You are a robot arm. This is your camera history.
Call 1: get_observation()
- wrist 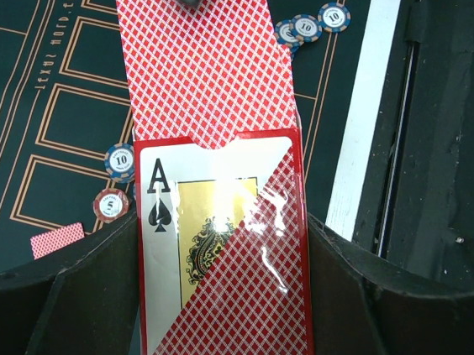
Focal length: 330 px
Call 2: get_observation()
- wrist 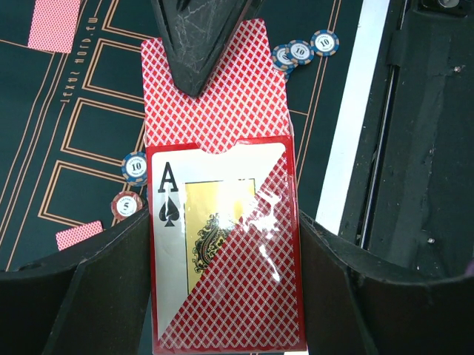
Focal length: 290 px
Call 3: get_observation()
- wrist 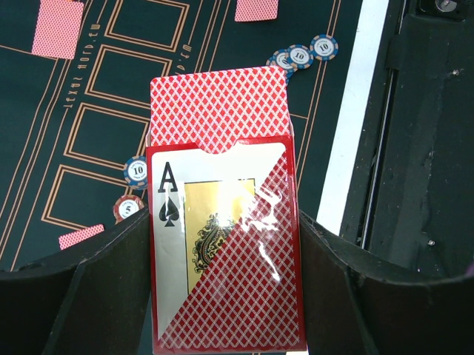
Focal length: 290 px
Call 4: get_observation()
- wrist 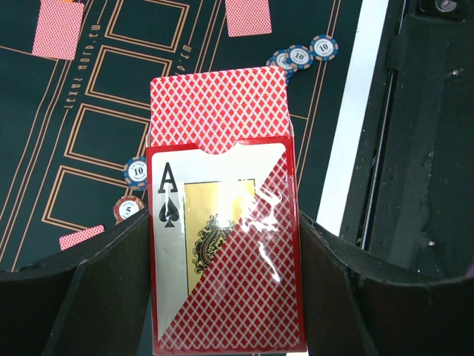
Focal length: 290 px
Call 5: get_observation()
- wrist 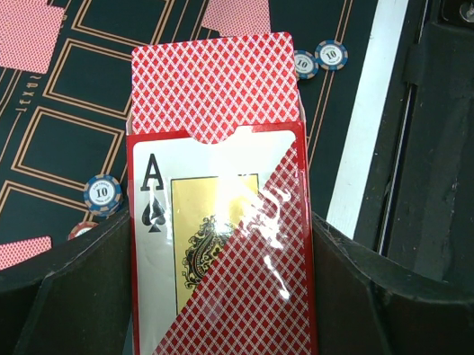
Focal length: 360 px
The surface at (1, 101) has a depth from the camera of 407 millimetres.
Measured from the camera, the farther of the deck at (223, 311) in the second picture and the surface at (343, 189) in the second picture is the surface at (343, 189) in the second picture.
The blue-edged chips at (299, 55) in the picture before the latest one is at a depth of 407 millimetres.
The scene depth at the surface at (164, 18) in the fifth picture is 434 millimetres.
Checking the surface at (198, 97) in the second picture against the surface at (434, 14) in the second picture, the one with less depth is the surface at (198, 97) in the second picture.
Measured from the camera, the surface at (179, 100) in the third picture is 134 millimetres away.
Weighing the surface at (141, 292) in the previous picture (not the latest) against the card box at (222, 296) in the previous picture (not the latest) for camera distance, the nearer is the surface at (141, 292) in the previous picture (not the latest).
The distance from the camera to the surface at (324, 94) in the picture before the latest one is 406 millimetres.
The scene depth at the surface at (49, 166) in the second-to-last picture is 396 millimetres.
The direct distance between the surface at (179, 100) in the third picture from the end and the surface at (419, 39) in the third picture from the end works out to 438 millimetres.
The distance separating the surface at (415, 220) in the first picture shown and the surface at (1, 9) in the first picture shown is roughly 569 millimetres.
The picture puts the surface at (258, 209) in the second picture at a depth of 122 millimetres.
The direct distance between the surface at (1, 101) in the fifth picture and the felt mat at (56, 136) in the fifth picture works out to 82 millimetres.
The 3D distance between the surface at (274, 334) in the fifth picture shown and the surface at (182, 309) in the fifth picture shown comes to 64 millimetres.
